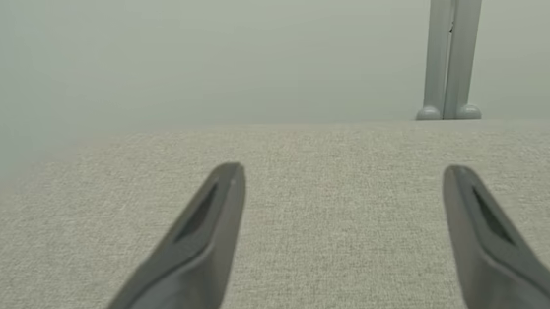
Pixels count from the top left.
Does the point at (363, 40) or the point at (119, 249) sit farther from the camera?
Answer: It would be the point at (363, 40).
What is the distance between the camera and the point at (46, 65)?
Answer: Roughly 77.3 cm from the viewpoint.
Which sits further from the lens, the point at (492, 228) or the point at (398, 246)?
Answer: Farther: the point at (398, 246)
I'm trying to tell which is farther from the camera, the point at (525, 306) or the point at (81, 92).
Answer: I'd go with the point at (81, 92).
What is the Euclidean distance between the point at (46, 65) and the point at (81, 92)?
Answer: 6.2 cm or so.
